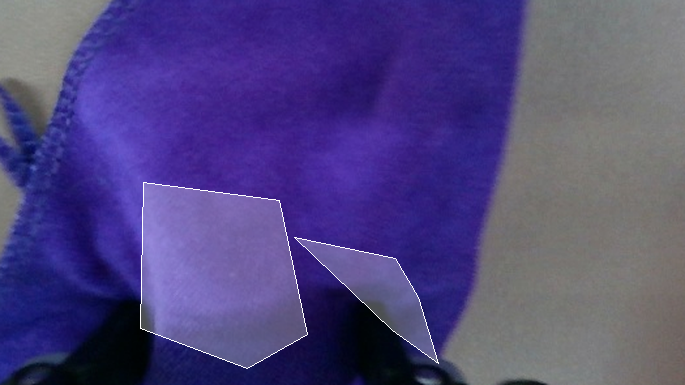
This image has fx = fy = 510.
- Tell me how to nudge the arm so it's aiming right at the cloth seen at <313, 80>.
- 0.6 inches to the right; 3.0 inches up
